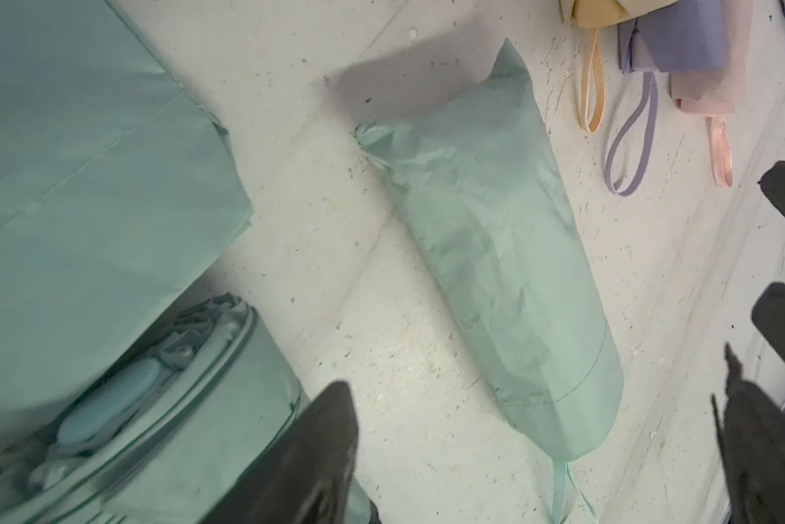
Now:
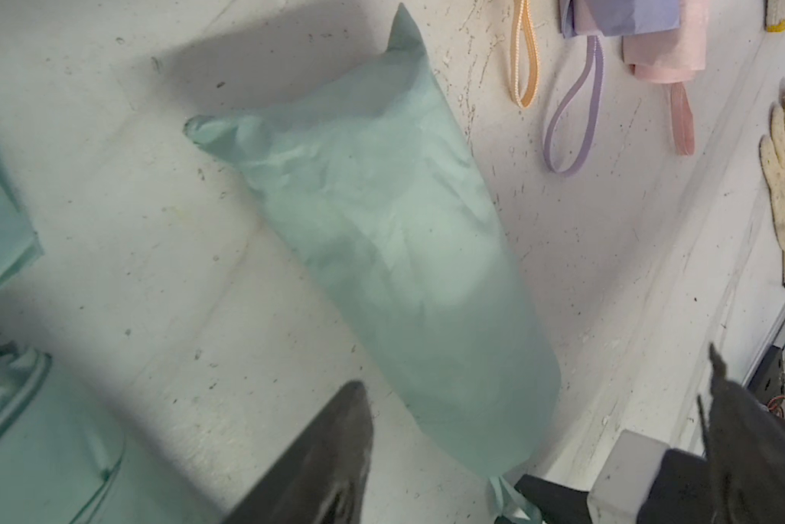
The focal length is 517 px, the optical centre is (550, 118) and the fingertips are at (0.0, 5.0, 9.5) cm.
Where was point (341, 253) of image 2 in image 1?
[461, 242]
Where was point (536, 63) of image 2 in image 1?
[602, 94]
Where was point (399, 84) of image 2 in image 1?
[509, 103]
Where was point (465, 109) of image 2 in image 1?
[544, 132]
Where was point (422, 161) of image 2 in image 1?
[529, 167]
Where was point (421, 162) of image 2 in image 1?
[527, 167]
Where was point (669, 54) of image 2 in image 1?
[713, 89]
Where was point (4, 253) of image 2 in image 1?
[237, 219]
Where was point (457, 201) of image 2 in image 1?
[551, 205]
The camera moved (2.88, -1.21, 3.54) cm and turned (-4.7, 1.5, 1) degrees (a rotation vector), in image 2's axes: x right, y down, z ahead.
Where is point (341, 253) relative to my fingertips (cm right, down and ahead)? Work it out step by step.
Same point in image 1: (461, 242)
Lens distortion: small
Corrected for the turn = (461, 242) rotated by (4.7, -1.5, -1) degrees = (450, 200)
Disparity in x = 450 - 341 = 109 px
Pixels from centre = 450 - 550 = -100 px
Depth = (focal length × move right - pixels from centre × move ahead) / disparity = (517 × 2.88 - (-100) × 3.54) / 109 = (1488.96 - (-354)) / 109 = 1842.96 / 109 = 16.9 cm
Right of the camera ≈ -6.8 cm
Down from the camera ≈ 4.1 cm
From the fingertips = (right, down, depth) - fingertips = (-6.8, 4.1, 16.9) - (0.0, 5.0, 9.5) = (-6.8, -0.9, 7.4) cm
Would the fingertips close on that exact spot? no
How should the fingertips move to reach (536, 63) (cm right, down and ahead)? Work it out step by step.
Same point in image 1: (602, 94)
Lens distortion: small
Corrected for the turn = (602, 94) rotated by (4.7, -1.5, -1) degrees = (588, 51)
Disparity in x = 588 - 536 = 52 px
Pixels from centre = 588 - 550 = 38 px
Depth = (focal length × move right - pixels from centre × move ahead) / disparity = (517 × 2.88 - 38 × 3.54) / 52 = (1488.96 - 134.52) / 52 = 1354.44 / 52 = 26.0 cm
Right of the camera ≈ -0.7 cm
Down from the camera ≈ -2.6 cm
From the fingertips = (right, down, depth) - fingertips = (-0.7, -2.6, 26.0) - (0.0, 5.0, 9.5) = (-0.7, -7.6, 16.5) cm
Would the fingertips close on that exact spot? no
